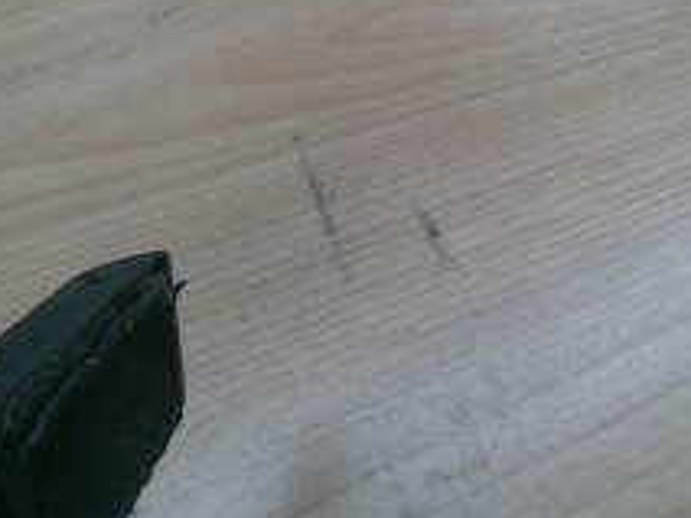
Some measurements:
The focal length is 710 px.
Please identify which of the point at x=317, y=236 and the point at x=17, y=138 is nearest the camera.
point at x=317, y=236

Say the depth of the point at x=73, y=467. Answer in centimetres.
7.3

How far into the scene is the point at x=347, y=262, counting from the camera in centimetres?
15.7

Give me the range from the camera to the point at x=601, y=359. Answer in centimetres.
13.9

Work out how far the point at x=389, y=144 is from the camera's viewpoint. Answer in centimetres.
16.8

